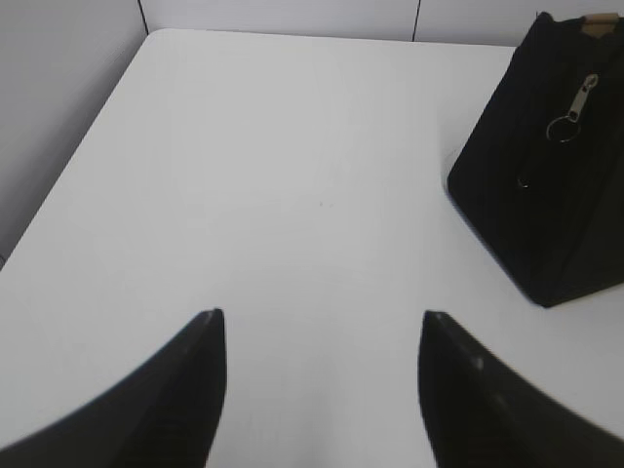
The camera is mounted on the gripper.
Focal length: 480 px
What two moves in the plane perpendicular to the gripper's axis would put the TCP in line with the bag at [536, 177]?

16.3 cm to the right / 2.4 cm down.

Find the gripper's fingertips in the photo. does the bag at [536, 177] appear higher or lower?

Higher.

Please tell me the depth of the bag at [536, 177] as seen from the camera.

36.2 cm.

